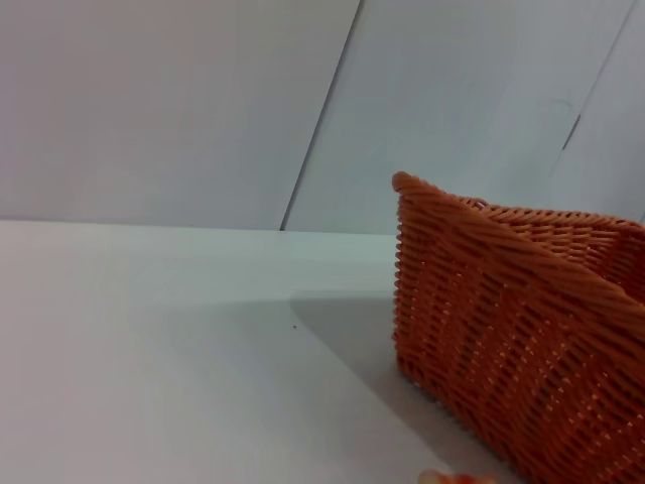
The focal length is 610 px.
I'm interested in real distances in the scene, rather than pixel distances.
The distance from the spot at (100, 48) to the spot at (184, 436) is 21.3 cm.
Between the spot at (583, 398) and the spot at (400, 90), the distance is 29.1 cm.
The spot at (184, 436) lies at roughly 24.4 cm from the camera.
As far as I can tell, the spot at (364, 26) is 42.3 cm from the camera.
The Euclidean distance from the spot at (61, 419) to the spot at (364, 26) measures 31.5 cm.
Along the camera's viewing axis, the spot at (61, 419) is 23.1 cm out.
